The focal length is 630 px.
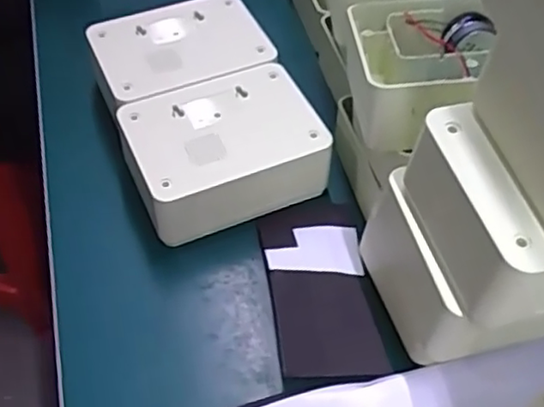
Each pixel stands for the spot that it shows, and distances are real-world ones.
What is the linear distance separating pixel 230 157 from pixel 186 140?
0.035 meters

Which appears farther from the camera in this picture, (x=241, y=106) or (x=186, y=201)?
(x=241, y=106)

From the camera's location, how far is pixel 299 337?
409 millimetres

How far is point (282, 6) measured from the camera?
2.097 feet

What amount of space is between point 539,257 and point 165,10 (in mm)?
403

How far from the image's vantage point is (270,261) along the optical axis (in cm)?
44.3

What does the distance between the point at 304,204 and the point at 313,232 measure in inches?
1.54

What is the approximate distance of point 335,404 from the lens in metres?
0.390

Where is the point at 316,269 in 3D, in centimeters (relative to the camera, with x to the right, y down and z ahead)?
(3.1, 4.6, 44.5)

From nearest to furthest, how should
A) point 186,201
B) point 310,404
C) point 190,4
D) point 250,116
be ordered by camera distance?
point 310,404 → point 186,201 → point 250,116 → point 190,4

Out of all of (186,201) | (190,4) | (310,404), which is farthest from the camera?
(190,4)

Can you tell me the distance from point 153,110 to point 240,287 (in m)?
0.150

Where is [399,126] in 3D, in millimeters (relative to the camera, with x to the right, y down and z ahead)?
(76, -46, 381)

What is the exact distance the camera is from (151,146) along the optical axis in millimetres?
456

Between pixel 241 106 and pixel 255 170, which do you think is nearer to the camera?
pixel 255 170

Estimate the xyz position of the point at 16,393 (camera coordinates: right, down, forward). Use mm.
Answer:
(-527, 393, 1293)

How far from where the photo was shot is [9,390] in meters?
1.295

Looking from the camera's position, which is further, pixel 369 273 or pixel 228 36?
pixel 228 36

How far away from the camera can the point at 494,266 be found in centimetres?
28.2

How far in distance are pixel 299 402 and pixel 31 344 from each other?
3.370 feet

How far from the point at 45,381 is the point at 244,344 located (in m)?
1.001

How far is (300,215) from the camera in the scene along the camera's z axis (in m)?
0.484

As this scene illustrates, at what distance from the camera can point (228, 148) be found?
461mm
